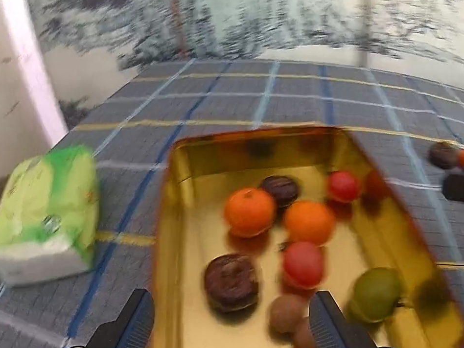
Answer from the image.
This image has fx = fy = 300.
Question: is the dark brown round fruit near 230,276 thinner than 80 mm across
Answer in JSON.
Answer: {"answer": true}

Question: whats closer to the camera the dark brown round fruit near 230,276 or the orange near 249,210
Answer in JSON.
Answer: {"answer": "dark brown round fruit"}

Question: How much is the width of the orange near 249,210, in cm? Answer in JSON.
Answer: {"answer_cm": 4.1}

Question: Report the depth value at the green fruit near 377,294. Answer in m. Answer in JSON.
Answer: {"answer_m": 0.169}

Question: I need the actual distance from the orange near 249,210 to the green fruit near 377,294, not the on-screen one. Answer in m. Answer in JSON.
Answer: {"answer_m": 0.113}

